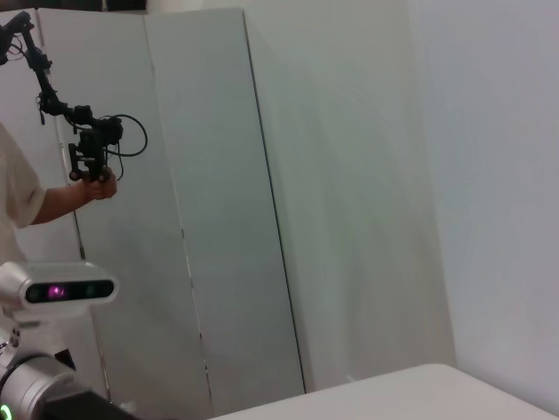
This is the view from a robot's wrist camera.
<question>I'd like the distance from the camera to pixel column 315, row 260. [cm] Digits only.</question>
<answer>153.2</answer>
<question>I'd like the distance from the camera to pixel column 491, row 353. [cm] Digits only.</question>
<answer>76.0</answer>
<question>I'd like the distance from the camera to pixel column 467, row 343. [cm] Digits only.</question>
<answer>81.3</answer>
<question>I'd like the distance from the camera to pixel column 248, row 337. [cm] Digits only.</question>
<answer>195.7</answer>
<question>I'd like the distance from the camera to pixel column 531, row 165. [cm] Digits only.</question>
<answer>61.1</answer>
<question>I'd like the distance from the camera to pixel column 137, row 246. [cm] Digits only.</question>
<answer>185.3</answer>
